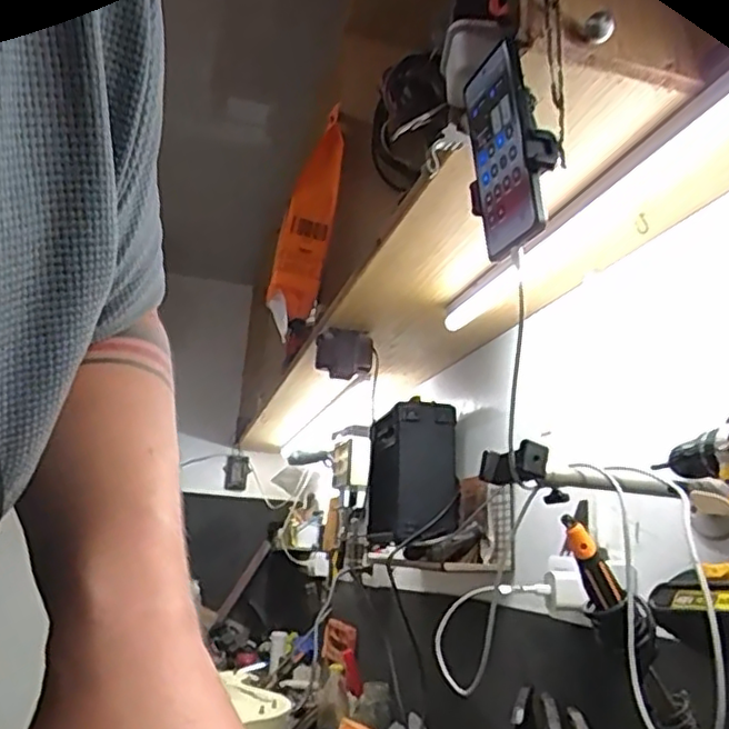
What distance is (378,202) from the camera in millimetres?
1424

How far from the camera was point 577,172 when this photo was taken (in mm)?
758

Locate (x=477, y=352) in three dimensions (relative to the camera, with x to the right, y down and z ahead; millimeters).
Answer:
(227, -24, 1412)

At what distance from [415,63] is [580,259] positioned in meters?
0.62

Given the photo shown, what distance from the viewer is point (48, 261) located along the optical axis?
23.1cm

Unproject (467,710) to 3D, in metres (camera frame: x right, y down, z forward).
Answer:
(0.161, 0.541, 1.095)

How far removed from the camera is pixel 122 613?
0.791ft

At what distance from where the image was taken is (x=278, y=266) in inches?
50.78

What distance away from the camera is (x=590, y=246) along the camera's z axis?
973mm

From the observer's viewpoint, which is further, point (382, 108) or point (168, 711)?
point (382, 108)

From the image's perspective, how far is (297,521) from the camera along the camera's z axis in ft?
8.03

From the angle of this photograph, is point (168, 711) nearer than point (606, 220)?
Yes

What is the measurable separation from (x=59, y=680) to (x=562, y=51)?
1.749 feet

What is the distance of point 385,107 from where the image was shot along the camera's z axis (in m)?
1.43

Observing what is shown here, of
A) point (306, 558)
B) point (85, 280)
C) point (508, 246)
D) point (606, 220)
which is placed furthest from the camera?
point (306, 558)

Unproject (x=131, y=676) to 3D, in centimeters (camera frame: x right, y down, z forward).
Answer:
(-7.4, 9.9, 22.2)

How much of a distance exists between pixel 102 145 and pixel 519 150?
38.5cm

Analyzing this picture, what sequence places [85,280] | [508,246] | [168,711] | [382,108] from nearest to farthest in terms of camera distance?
1. [168,711]
2. [85,280]
3. [508,246]
4. [382,108]

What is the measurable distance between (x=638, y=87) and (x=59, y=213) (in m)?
0.55

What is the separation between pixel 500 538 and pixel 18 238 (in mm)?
1014

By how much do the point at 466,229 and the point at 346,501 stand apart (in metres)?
1.33

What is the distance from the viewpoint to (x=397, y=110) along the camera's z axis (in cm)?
135.5

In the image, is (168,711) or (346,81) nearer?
(168,711)
